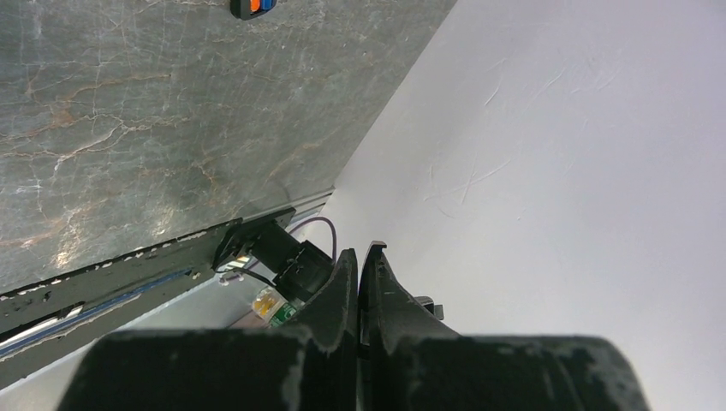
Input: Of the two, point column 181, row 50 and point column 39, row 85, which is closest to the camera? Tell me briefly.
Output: Point column 39, row 85, it seems.
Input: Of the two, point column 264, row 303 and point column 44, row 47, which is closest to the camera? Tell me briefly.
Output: Point column 44, row 47, it seems.
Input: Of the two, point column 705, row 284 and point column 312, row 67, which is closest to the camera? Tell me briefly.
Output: Point column 312, row 67, it seems.
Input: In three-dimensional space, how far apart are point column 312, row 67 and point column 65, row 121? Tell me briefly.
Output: Around 0.241 m, point to point.
